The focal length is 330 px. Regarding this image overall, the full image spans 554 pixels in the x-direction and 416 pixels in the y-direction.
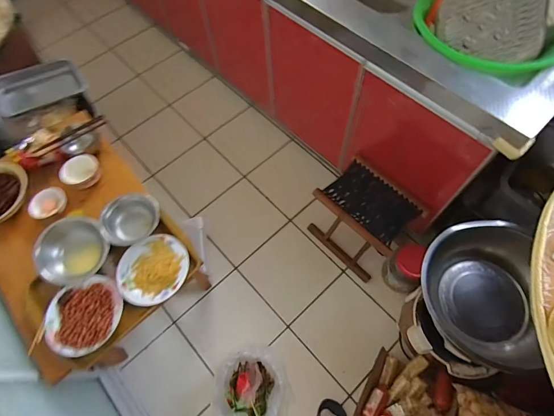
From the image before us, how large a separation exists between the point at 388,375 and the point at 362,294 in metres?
0.313

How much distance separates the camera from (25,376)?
84.2 centimetres

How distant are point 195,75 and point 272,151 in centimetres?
71.8

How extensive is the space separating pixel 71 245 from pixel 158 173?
2.294ft

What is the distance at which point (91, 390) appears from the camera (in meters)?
1.028

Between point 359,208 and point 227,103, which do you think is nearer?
point 359,208

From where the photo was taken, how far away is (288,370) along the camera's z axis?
120.3 cm

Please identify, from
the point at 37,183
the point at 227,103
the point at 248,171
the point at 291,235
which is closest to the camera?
the point at 37,183

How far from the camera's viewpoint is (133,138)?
1.720 meters

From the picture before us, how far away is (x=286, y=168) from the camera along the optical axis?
158.4cm

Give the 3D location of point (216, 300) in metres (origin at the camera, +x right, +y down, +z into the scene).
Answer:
(-0.241, 0.367, 1.326)

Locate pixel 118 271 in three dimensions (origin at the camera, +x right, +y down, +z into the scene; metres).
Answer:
(-0.450, 0.181, 0.947)

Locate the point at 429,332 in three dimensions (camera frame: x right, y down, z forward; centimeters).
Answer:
(47.1, 38.3, 102.8)

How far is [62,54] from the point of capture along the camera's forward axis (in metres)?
2.036

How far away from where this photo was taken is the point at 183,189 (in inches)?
60.33

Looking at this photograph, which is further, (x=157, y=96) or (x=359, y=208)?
(x=157, y=96)

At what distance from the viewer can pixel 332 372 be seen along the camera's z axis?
3.934 feet

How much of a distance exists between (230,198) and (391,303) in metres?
0.801

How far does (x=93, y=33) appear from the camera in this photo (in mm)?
2135

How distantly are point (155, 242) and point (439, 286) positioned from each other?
0.837 meters

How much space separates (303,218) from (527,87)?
2.959 feet

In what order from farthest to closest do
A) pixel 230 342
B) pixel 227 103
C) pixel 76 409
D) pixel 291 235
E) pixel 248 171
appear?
pixel 227 103 > pixel 248 171 > pixel 291 235 > pixel 230 342 > pixel 76 409

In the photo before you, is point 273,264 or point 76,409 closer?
point 76,409
